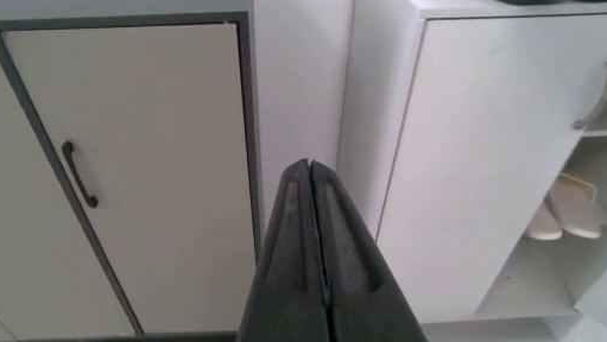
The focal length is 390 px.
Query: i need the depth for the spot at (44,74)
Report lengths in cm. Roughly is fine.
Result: 32 centimeters
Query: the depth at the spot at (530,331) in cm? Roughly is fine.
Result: 70 centimeters
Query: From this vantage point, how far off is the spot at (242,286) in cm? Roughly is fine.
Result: 51 centimeters
